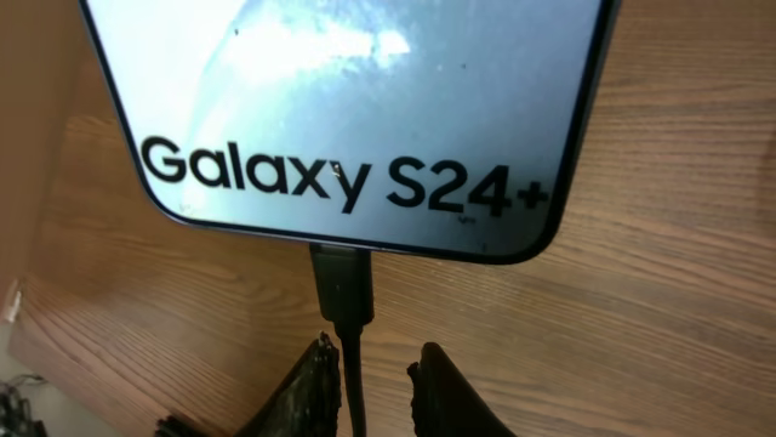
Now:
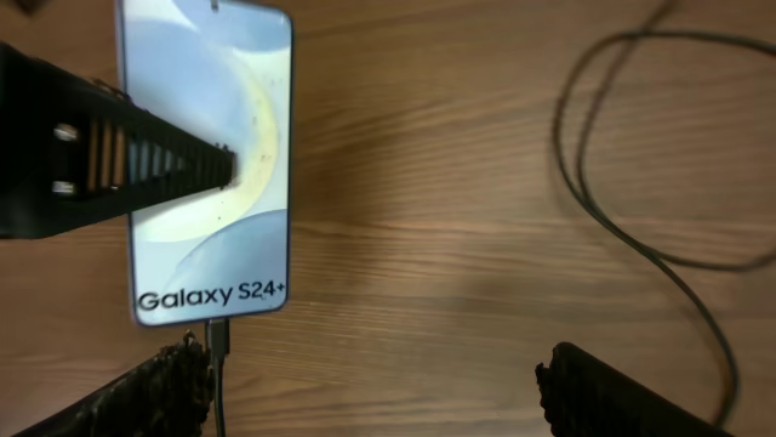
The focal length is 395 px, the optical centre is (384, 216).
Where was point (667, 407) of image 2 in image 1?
on the gripper
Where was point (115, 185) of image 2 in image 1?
moved
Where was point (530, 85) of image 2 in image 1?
[756, 79]
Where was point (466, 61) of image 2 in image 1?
[677, 40]
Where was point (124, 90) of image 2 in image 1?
moved
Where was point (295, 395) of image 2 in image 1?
[400, 348]
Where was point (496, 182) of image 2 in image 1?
[682, 181]
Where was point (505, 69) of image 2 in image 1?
[726, 56]
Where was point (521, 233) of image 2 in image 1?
[700, 243]
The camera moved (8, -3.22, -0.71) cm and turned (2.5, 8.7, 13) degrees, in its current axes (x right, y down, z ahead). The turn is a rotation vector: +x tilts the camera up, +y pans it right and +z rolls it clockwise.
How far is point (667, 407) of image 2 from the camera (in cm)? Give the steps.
Match in image 1: it moves with the camera, so can't triangulate
Estimated depth ~ 6.3 cm
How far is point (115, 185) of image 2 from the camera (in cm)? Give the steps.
Match in image 1: it moved, so can't triangulate
Estimated depth ~ 15.8 cm
